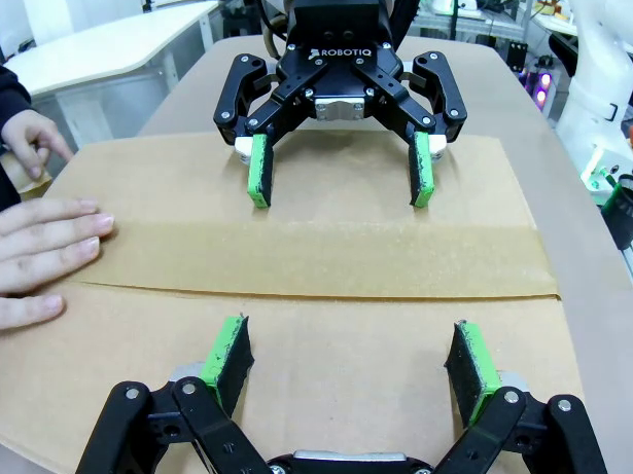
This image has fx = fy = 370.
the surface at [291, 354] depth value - 0.146 m
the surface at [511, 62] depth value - 1.333 m
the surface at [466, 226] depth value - 0.187 m
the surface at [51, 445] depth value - 0.115 m
